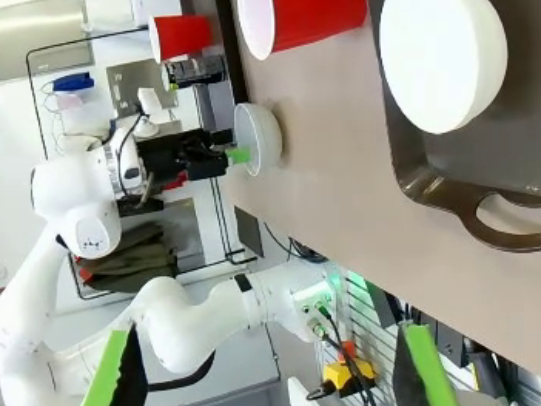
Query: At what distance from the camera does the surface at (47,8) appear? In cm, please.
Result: The distance between the lens and the surface at (47,8) is 391.6 cm.
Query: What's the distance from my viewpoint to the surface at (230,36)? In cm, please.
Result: The distance from the camera to the surface at (230,36) is 90.9 cm.
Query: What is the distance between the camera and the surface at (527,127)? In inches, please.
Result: From where the picture was taken, the surface at (527,127) is about 14.0 in away.
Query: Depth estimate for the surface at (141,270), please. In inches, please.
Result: In camera coordinates, the surface at (141,270) has a depth of 191.3 in.
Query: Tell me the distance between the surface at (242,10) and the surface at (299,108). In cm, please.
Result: The segment joining the surface at (242,10) and the surface at (299,108) has a length of 21.7 cm.
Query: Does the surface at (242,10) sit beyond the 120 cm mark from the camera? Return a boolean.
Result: False
